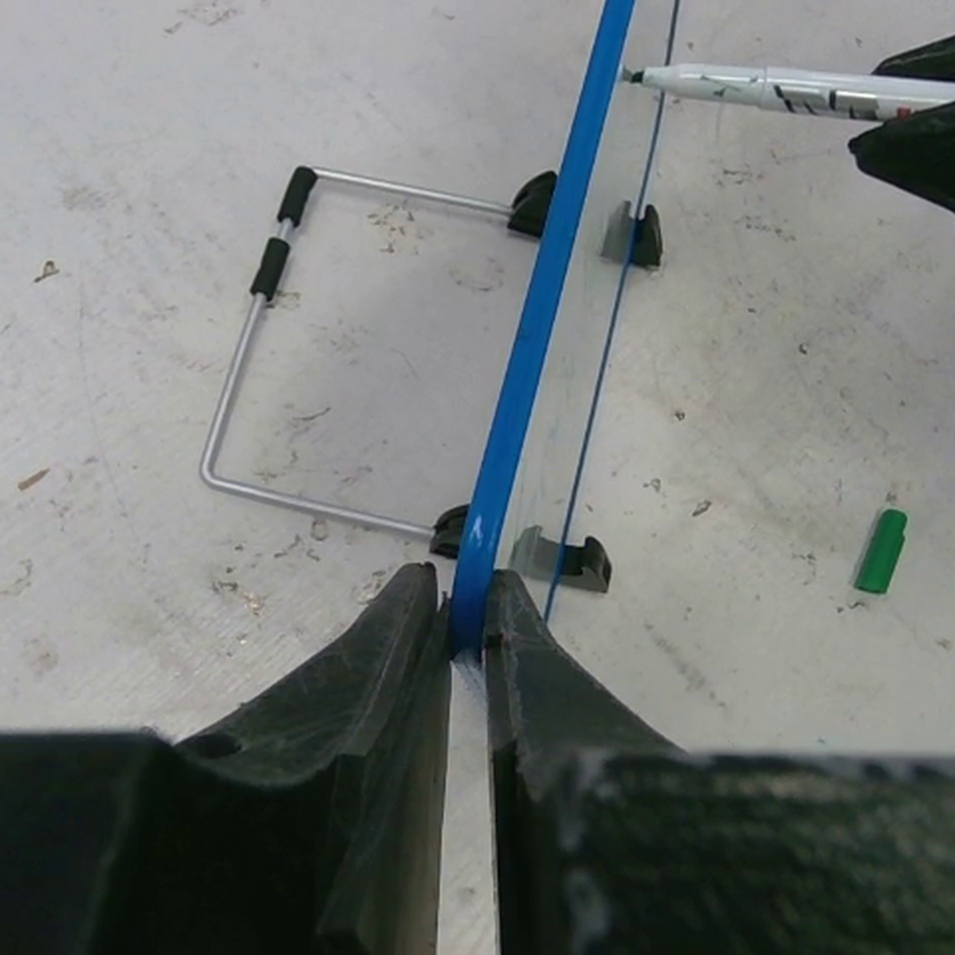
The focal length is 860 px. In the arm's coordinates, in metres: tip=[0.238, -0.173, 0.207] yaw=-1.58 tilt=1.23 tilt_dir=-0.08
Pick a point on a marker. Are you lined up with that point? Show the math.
Marker: at (774, 88)
Where the gripper would land, going straight down: (463, 585)
Offset right in the image ~ 0.075 m
Offset up in the image ~ 0.128 m
Image right, in the arm's axes = (cos(yaw), sin(yaw)) = (cos(-1.58), sin(-1.58)) = (-0.009, -1.000)
Image up, in the arm's axes = (-sin(yaw), cos(yaw)) = (1.000, -0.009)
Move = offset right * image right + offset up * image up = 0.075 * (-0.009, -1.000) + 0.128 * (1.000, -0.009) = (0.127, -0.076) m
Target = tip + move = (0.238, -0.173) + (0.127, -0.076) = (0.365, -0.249) m
Length of the move = sqrt(0.127**2 + (-0.076)**2) = 0.148 m
Lined up (within 0.02 m)? 0.148 >= 0.02, so no
